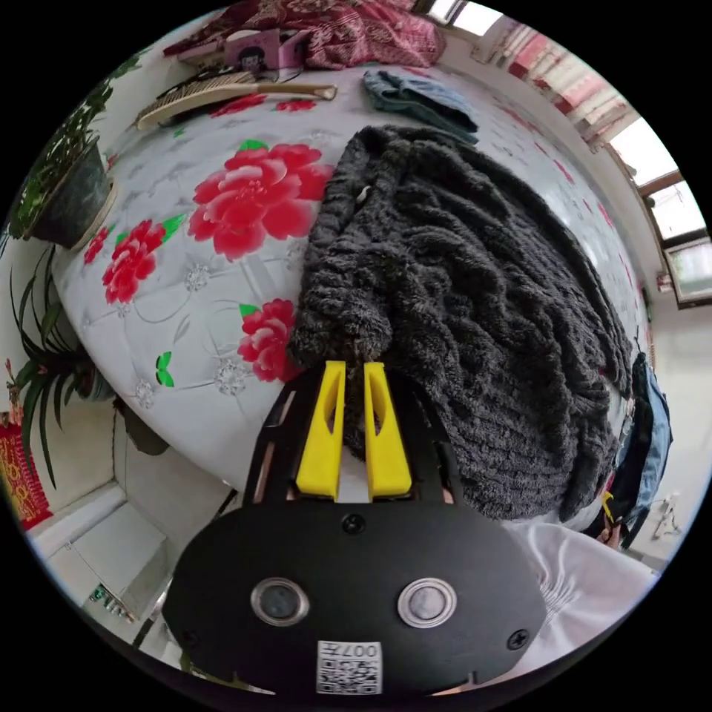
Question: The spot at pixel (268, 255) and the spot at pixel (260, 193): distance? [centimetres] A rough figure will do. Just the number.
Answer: 8

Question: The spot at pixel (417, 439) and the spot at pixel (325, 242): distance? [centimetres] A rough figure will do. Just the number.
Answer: 17

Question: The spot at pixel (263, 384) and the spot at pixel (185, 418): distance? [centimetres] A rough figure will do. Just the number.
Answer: 8

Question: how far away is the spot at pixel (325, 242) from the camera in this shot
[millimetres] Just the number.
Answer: 161

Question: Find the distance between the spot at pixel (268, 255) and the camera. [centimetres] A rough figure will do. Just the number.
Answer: 16

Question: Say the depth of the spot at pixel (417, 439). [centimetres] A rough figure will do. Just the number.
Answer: 8

